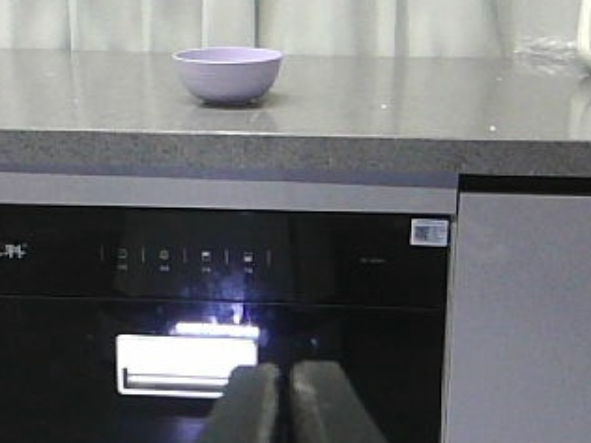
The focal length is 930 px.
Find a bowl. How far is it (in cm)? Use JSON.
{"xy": [229, 75], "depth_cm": 107.6}
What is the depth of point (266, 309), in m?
1.05
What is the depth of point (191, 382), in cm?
108.5
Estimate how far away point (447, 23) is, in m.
1.56
